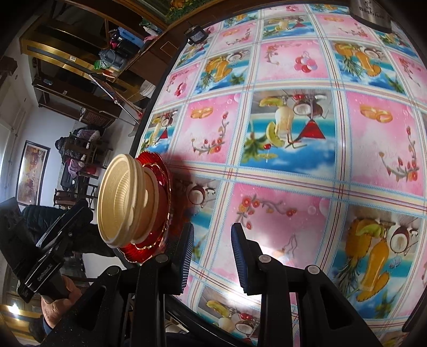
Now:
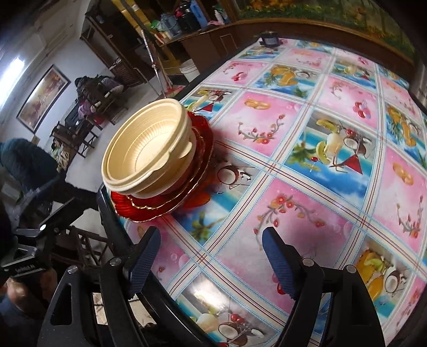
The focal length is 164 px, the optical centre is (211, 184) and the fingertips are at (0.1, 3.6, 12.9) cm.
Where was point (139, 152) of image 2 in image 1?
[123, 205]
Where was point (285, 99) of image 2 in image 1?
[224, 94]
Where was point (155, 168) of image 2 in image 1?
[129, 223]
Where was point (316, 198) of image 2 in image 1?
[280, 187]
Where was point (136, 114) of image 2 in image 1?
[106, 175]
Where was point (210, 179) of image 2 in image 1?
[186, 204]
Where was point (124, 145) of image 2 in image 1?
[109, 208]
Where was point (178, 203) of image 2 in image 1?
[163, 238]
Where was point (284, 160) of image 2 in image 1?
[239, 160]
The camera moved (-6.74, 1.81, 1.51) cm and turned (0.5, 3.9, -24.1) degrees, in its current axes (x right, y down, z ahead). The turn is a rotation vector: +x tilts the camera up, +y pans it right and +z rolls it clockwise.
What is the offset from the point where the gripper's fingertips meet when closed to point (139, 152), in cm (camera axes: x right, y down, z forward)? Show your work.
In image 1: (123, 205)
Lens distortion: too large to triangulate
Estimated depth ≈ 25.5 cm
Right of the camera ≈ -12.1 cm
Down from the camera ≈ -5.3 cm
From the fingertips = (right, down, depth) - fingertips = (-12.1, -5.3, 25.5) - (0.1, 3.6, 12.9) = (-12.2, -8.9, 12.6) cm
Between the fingers? no
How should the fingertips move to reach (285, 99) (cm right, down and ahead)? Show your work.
In image 1: (224, 94)
Lens distortion: too large to triangulate
Estimated depth ≈ 25.0 cm
Right of the camera ≈ 13.7 cm
Down from the camera ≈ -15.6 cm
From the fingertips = (right, down, depth) - fingertips = (13.7, -15.6, 25.0) - (0.1, 3.6, 12.9) = (13.6, -19.2, 12.1) cm
Between the fingers? no
